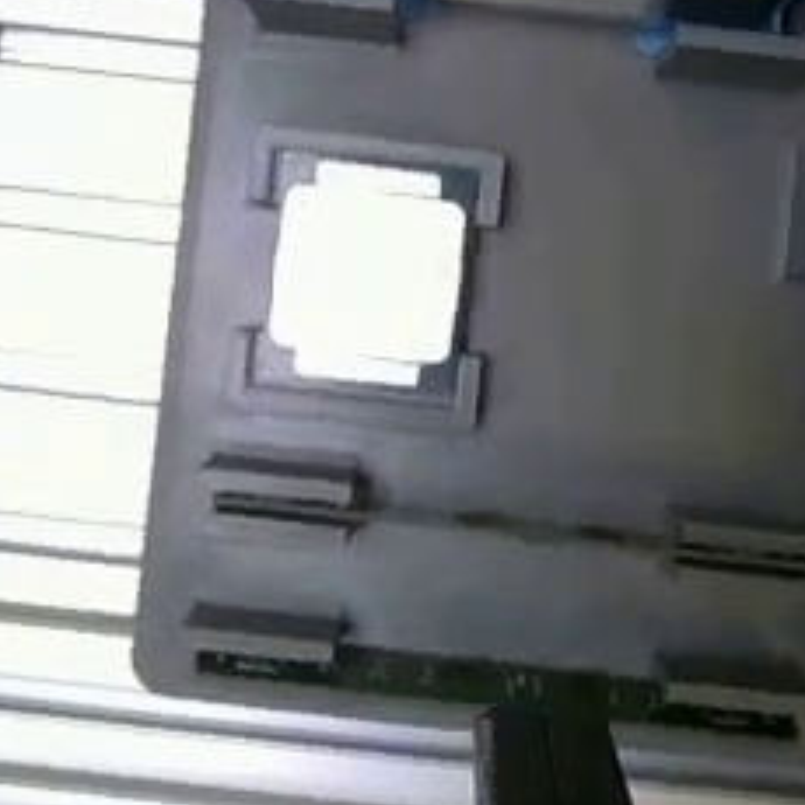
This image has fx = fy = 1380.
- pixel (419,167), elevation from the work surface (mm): 21
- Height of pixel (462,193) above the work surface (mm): 21
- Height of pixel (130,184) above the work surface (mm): 0
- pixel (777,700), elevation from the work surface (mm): 28
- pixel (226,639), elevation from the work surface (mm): 32
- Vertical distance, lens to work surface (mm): 337
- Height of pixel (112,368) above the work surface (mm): 0
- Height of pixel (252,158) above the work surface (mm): 18
